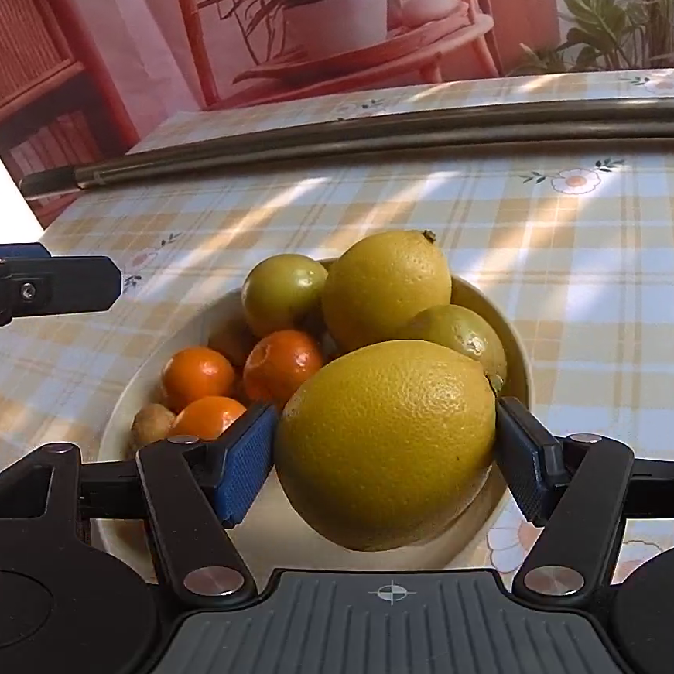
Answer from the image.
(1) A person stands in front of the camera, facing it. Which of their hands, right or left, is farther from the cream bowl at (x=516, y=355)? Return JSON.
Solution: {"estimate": "right"}
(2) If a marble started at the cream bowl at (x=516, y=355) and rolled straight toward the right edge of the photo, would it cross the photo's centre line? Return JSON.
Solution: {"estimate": "no"}
